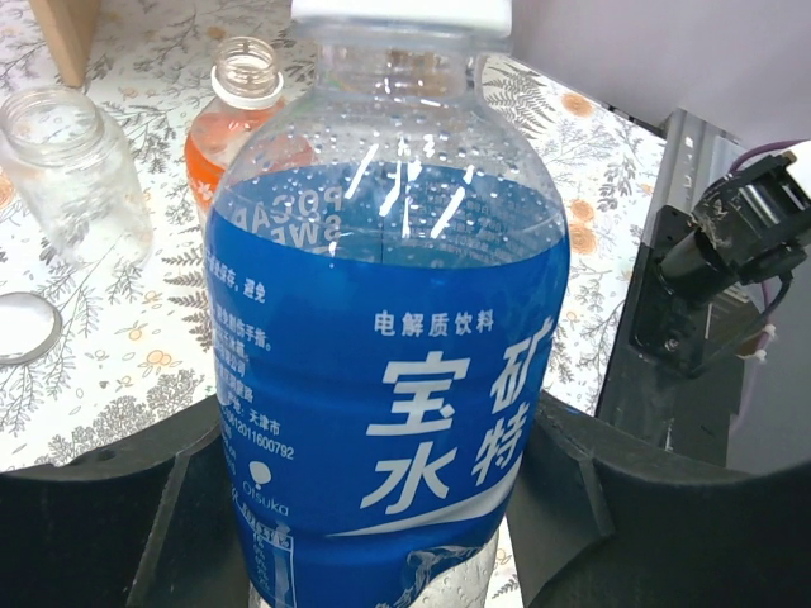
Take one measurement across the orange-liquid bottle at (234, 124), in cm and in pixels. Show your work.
Actual size ≈ 9.8 cm
Edge pixels: (201, 222), (263, 42)
Apparent size = √((263 − 201)² + (222 − 42)²) = 190 px
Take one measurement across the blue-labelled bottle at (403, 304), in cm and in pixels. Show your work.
Actual size ≈ 5.1 cm
Edge pixels: (212, 304), (560, 304)
Apparent size = 560 − 212 = 348 px
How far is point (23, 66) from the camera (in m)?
0.462
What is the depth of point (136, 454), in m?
0.077
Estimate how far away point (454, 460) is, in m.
0.072
